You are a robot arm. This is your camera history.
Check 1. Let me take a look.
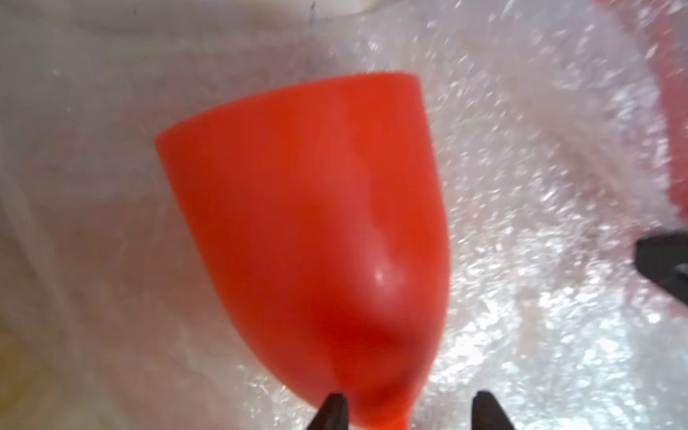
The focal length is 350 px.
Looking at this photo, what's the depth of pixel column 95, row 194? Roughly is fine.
148 mm

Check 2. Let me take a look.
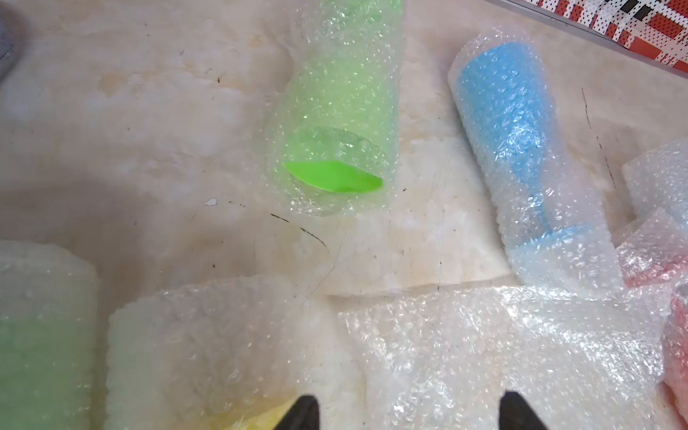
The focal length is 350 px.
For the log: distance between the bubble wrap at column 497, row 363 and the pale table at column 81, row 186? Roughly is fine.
322 mm

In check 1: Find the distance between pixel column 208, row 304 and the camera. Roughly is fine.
157 mm

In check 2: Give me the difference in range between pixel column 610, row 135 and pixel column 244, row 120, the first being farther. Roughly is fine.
109 mm

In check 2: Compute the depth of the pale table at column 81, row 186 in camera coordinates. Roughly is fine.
262 mm

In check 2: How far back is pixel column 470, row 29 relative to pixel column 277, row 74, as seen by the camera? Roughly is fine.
90 mm

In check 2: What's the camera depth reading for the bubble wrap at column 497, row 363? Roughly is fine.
272 mm

